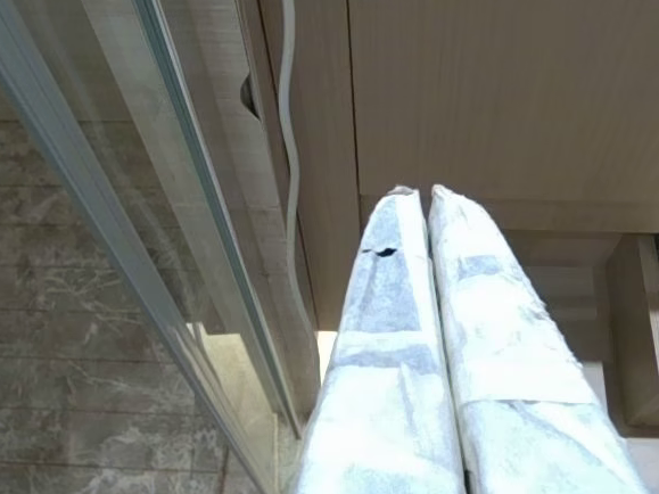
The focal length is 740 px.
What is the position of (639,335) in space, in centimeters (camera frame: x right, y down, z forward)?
(30.3, 8.7, 70.8)

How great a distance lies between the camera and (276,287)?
0.68 m

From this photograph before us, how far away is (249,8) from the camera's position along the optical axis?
43.6 cm

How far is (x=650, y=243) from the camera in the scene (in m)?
0.72

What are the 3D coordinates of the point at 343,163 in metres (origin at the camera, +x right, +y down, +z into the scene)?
(0.012, -0.068, 0.602)

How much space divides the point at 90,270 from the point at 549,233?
696 mm

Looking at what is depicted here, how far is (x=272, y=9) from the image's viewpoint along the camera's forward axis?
445 millimetres

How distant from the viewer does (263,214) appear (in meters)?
0.59

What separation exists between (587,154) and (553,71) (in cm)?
10.3

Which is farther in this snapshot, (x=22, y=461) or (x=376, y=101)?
(x=22, y=461)

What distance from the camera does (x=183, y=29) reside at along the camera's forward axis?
0.42m

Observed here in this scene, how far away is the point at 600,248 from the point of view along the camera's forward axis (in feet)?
2.50

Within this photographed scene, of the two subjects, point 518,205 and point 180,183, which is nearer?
point 180,183

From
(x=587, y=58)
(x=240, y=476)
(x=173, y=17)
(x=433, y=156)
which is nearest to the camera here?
(x=173, y=17)

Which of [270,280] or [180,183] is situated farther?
[270,280]

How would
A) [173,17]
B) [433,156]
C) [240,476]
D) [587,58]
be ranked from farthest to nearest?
[240,476] → [433,156] → [587,58] → [173,17]

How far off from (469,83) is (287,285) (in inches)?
10.28

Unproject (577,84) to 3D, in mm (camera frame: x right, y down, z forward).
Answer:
(174, -114, 511)

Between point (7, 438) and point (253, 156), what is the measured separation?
663mm

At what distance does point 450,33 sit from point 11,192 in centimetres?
91.4

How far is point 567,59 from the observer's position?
1.610 feet

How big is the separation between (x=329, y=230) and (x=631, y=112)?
0.933 ft

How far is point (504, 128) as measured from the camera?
1.824 feet
